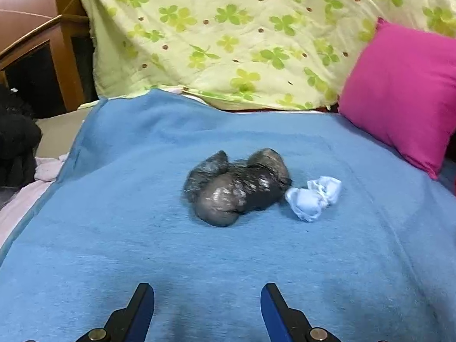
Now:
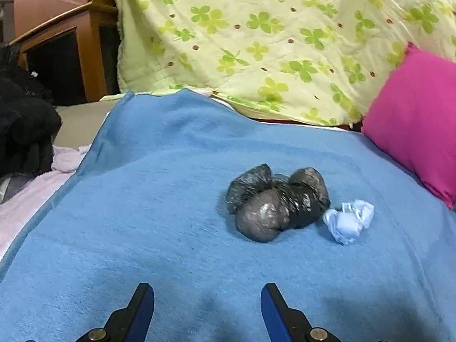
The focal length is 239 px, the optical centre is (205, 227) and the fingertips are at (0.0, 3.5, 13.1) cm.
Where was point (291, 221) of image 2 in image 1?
[248, 202]
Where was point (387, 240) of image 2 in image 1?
[357, 214]
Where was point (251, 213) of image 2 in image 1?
[205, 198]
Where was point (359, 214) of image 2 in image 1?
[322, 190]
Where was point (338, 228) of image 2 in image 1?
[298, 206]
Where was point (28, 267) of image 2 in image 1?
[13, 271]
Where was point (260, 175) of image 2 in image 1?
[218, 162]
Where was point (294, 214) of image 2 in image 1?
[251, 195]
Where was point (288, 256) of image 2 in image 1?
[247, 237]
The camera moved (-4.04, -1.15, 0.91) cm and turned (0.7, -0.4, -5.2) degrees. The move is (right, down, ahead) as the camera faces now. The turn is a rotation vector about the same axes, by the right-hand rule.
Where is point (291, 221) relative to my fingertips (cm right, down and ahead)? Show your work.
In image 1: (248, 202)
Lens distortion: too large to triangulate
Estimated depth ≈ 24.1 cm
Right of the camera ≈ 9.1 cm
Down from the camera ≈ -0.7 cm
Offset = (right, down, depth) - fingertips = (9.1, -0.7, 24.1) - (0.0, 3.5, 13.1) = (9.1, -4.2, 11.0) cm
Between the fingers? no
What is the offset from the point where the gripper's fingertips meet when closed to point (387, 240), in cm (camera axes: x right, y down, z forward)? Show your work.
In image 1: (357, 214)
Lens distortion: too large to triangulate
Estimated depth ≈ 23.3 cm
Right of the camera ≈ 22.6 cm
Down from the camera ≈ 1.5 cm
Offset = (right, down, depth) - fingertips = (22.6, 1.5, 23.3) - (0.0, 3.5, 13.1) = (22.6, -2.0, 10.2) cm
Between the fingers? no
